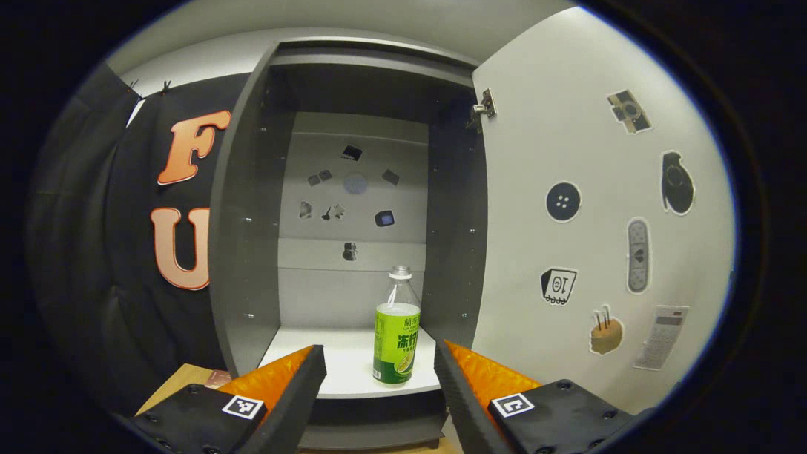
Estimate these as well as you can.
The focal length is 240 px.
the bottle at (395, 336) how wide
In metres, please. 0.058 metres.
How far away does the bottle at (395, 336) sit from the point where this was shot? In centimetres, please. 27.9 centimetres.
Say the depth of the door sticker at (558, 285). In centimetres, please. 18.7 centimetres.
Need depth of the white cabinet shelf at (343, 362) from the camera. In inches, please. 14.1 inches.
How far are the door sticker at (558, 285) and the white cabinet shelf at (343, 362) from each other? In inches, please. 13.9 inches.
